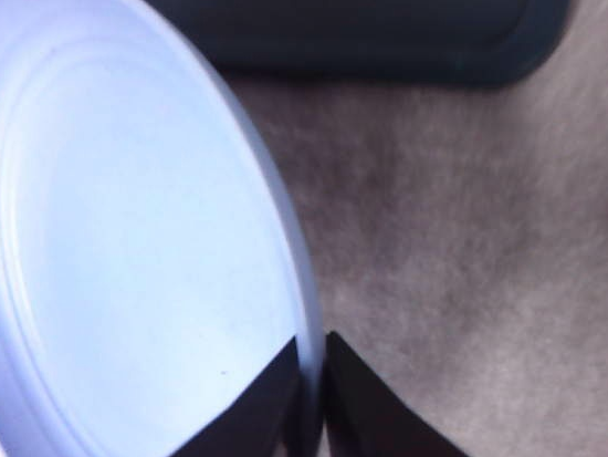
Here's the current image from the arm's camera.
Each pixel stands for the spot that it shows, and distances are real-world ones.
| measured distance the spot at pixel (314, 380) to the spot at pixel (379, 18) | 14.8 cm |
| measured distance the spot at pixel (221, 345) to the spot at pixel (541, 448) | 11.3 cm |
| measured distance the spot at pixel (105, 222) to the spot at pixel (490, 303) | 13.7 cm |
